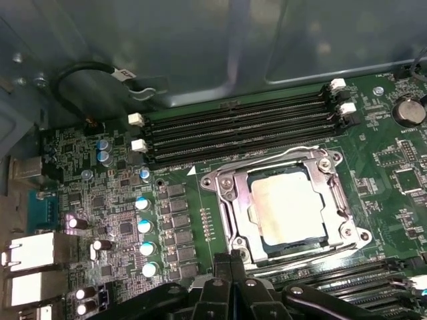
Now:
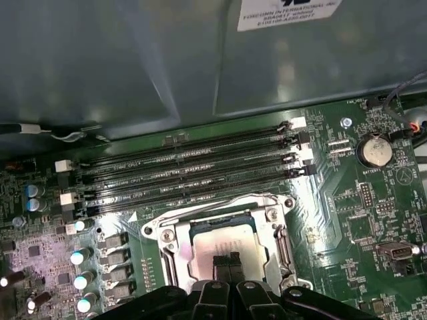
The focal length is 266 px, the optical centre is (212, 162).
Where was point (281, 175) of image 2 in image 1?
[326, 133]
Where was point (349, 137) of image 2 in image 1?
[383, 103]
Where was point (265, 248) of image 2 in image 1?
[320, 194]
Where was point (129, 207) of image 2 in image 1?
[189, 161]
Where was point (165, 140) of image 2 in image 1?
[220, 105]
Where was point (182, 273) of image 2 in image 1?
[242, 219]
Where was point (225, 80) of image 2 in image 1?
[286, 23]
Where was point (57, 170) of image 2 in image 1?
[130, 121]
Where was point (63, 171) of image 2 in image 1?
[135, 121]
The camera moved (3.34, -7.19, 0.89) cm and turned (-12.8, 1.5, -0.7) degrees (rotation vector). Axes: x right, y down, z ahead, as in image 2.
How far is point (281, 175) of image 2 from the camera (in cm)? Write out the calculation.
In image 1: (326, 133)
Lens distortion: small
With the camera's turn undone = (326, 133) rotated by (12.8, -1.5, 0.7) degrees = (324, 72)
Disparity in y = 72 - 175 = -103 px
Pixels from centre = 72 - 162 = -90 px
Depth = (focal length · move down - pixels from centre · move ahead) / disparity = (266 · (-7.19) - (-90) · 0.89) / (-103) = (-1912.54 - (-80.1)) / (-103) = -1832.44 / (-103) = 17.8 cm
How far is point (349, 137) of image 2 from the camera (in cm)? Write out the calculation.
In image 1: (383, 103)
Lens distortion: small
With the camera's turn undone = (383, 103) rotated by (12.8, -1.5, 0.7) degrees = (387, 40)
Disparity in y = 40 - 137 = -97 px
Pixels from centre = 40 - 162 = -122 px
Depth = (focal length · move down - pixels from centre · move ahead) / disparity = (266 · (-7.19) - (-122) · 0.89) / (-97) = (-1912.54 - (-108.58)) / (-97) = -1803.96 / (-97) = 18.6 cm
